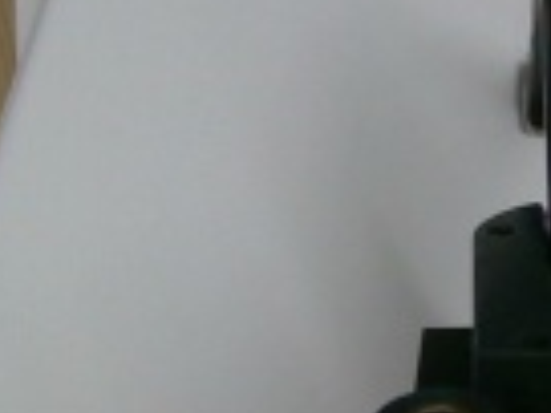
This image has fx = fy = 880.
Q1. farther from camera: the spot at x=500, y=297 or the spot at x=536, y=228?
[a] the spot at x=536, y=228
[b] the spot at x=500, y=297
A1. [a] the spot at x=536, y=228

Q2. Based on this photo, what's the distance between the spot at x=536, y=228 and the spot at x=540, y=374?
[a] 4 cm
[b] 2 cm
A2. [a] 4 cm

Q3. What depth does the camera see the spot at x=540, y=374 at?
[a] 5 cm
[b] 10 cm
[c] 7 cm
A3. [c] 7 cm

Q4. Report the depth value at the spot at x=512, y=378.
[a] 16 cm
[b] 7 cm
[c] 77 cm
[d] 35 cm
A4. [b] 7 cm

